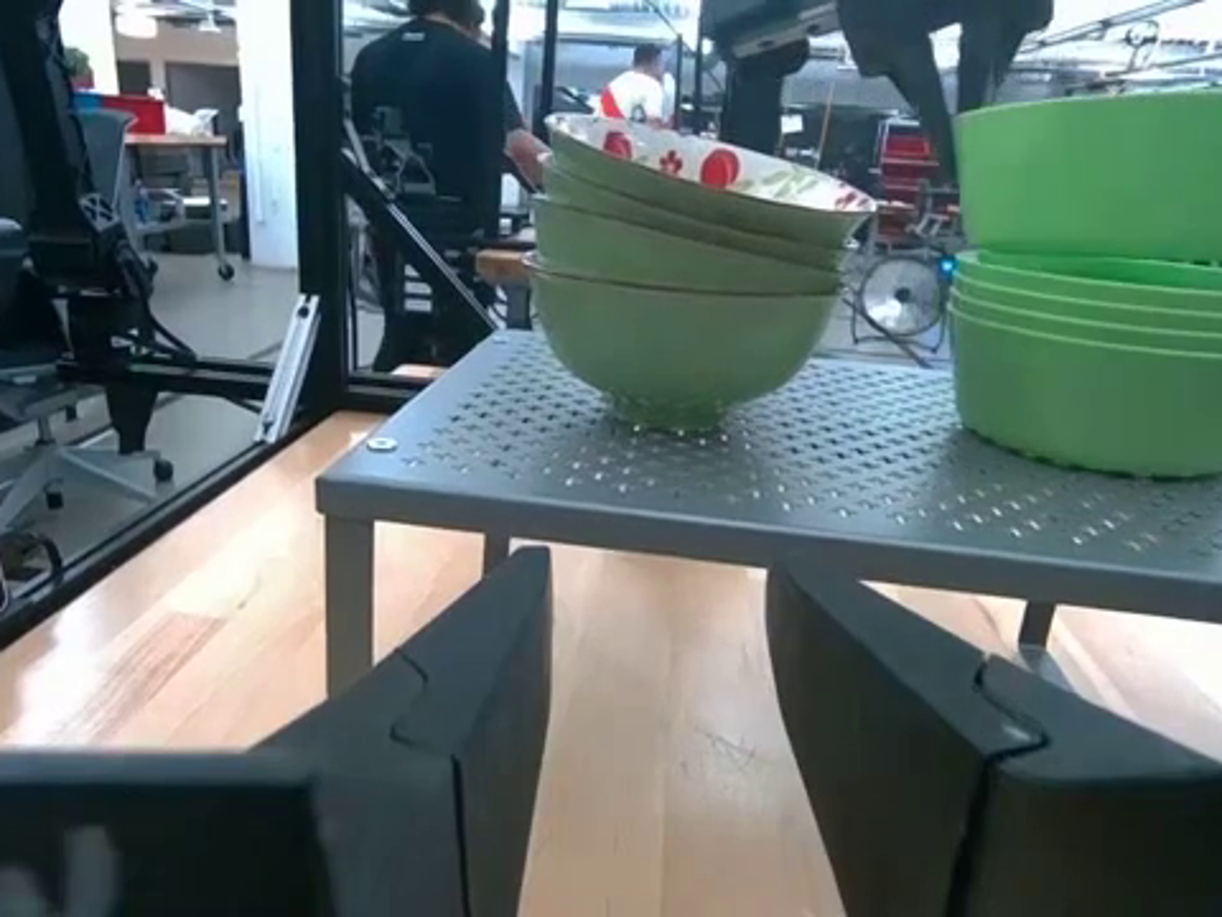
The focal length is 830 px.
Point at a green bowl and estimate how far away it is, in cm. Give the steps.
Pixel: (1174, 177)
Edge pixels: (1159, 92), (1159, 255)
Span in the image = 255 − 92 = 163 px
Physical span ≈ 5.3 cm
Depth = focal length × physical span / span in the image = 830 × 5.3 / 163 = 27.0 cm
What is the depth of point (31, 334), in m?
0.93
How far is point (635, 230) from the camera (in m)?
0.27
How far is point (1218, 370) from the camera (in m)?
0.26
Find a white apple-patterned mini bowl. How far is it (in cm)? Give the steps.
Pixel: (744, 202)
Edge pixels: (550, 140), (864, 219)
Span in the image = √((864 − 550)² + (219 − 140)²) = 324 px
Physical span ≈ 11.2 cm
Depth = focal length × physical span / span in the image = 830 × 11.2 / 324 = 28.7 cm
